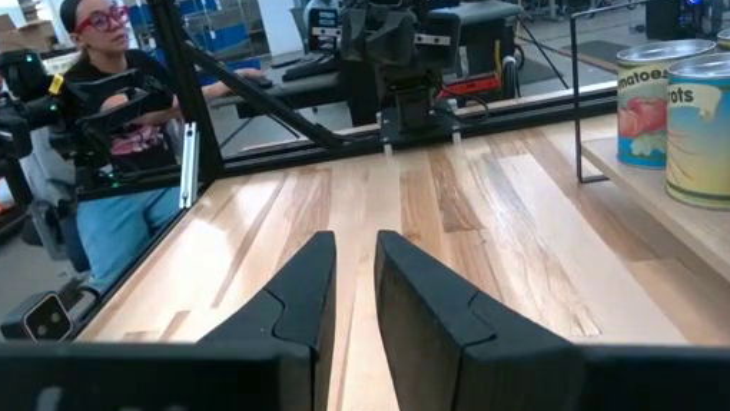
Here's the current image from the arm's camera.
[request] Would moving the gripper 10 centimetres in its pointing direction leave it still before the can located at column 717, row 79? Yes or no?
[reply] Yes.
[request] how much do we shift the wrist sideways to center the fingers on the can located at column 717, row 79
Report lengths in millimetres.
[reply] 255 to the right
